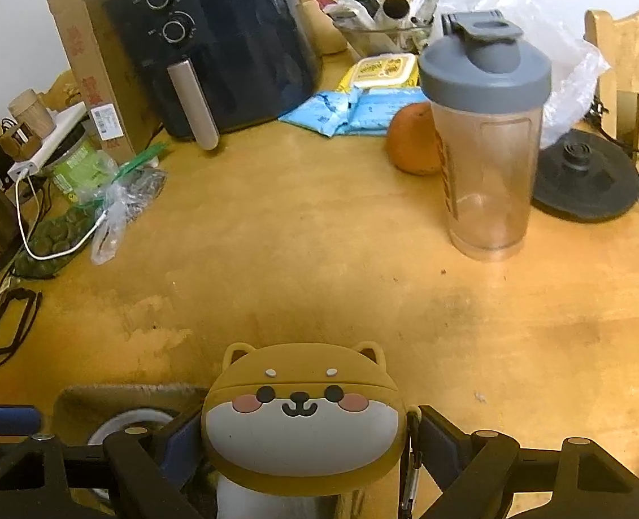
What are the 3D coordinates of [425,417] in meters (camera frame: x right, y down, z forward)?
(0.031, 0.045, 0.114)

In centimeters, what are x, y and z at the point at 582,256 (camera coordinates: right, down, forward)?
(23.2, -0.9, 32.4)

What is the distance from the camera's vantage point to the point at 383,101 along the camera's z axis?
1.620ft

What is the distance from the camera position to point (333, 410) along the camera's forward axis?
0.11m

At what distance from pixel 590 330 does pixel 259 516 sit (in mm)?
273

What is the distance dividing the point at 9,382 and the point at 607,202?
701 mm

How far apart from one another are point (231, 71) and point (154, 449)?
549mm

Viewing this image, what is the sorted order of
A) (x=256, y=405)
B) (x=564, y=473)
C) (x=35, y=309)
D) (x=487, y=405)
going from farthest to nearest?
(x=35, y=309), (x=487, y=405), (x=256, y=405), (x=564, y=473)

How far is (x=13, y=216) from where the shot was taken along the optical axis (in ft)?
2.07

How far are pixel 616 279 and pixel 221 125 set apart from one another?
0.55 metres

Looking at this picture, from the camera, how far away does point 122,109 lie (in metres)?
0.58

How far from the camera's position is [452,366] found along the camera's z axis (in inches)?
11.60

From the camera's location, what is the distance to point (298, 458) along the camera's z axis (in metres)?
0.10

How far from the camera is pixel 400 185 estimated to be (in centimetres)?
44.1

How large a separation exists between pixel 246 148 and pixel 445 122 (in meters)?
0.37

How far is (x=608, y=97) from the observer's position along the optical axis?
41.1cm

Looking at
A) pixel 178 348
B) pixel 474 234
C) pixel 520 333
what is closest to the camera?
pixel 520 333

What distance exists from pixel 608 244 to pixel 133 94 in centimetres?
68.1

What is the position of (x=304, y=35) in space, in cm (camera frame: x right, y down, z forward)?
(-2.2, -35.0, 59.5)

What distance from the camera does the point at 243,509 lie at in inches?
8.29

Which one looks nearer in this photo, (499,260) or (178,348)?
(499,260)

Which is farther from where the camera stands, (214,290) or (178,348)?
(214,290)

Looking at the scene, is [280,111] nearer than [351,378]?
No
